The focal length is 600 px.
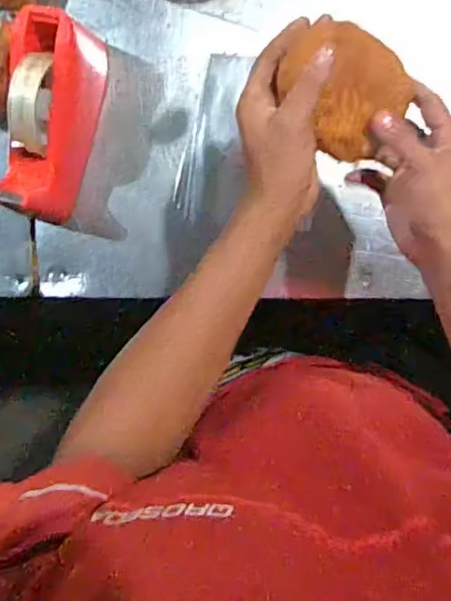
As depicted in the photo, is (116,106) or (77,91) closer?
(77,91)

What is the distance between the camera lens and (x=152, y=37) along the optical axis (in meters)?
0.64

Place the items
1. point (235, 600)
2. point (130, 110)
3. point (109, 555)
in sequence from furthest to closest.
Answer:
point (130, 110) > point (109, 555) > point (235, 600)

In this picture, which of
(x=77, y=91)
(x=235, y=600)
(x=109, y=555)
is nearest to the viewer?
(x=235, y=600)

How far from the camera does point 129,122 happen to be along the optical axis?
0.66m

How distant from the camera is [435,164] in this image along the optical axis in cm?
46.1

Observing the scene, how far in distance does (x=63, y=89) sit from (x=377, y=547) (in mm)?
492

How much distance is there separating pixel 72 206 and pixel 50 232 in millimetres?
48

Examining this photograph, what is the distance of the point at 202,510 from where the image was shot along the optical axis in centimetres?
30.9

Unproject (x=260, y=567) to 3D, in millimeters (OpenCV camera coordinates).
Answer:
(14, 115, 264)

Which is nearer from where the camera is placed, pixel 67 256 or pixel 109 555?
pixel 109 555

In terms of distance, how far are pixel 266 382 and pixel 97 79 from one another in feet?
1.20

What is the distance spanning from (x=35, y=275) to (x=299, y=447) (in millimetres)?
399

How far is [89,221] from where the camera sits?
67.7cm

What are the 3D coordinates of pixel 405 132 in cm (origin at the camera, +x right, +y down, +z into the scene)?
(13.8, -13.0, 46.4)

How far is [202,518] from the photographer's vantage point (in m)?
0.30

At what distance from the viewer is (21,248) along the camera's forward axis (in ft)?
2.25

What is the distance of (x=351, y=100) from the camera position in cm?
45.8

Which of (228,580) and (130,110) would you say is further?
(130,110)

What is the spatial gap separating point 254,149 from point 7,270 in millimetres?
381

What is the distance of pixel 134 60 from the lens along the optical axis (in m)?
0.65

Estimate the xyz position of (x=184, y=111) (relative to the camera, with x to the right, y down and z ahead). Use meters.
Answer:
(-0.045, -0.207, 0.642)
